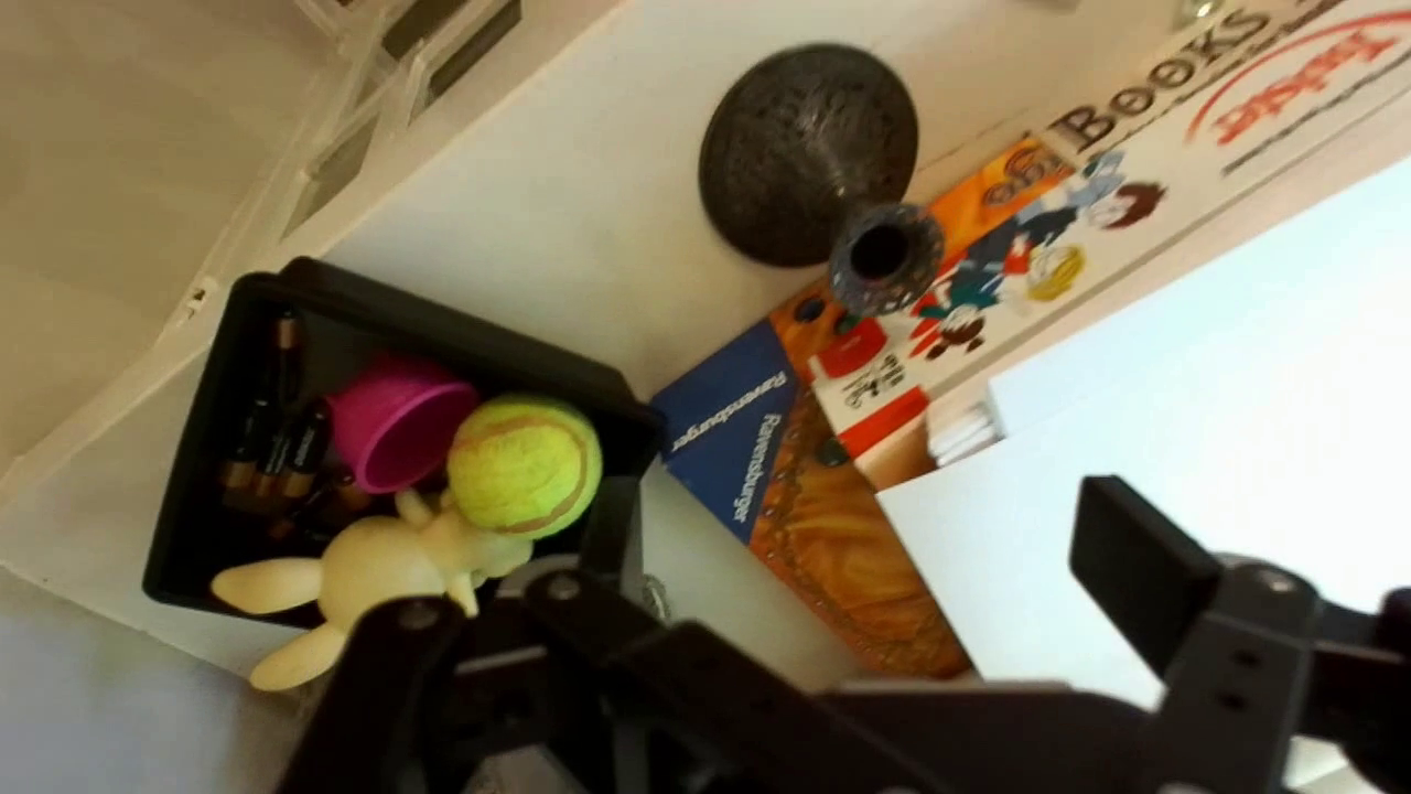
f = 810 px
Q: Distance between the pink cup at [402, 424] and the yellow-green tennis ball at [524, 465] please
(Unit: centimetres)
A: 5.8
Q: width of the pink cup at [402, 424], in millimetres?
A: 55
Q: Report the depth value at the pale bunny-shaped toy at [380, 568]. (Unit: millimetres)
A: 358
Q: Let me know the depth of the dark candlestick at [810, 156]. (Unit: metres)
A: 0.317
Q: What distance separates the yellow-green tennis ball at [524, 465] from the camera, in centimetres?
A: 31.8
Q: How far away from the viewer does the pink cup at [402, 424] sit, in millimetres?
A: 334
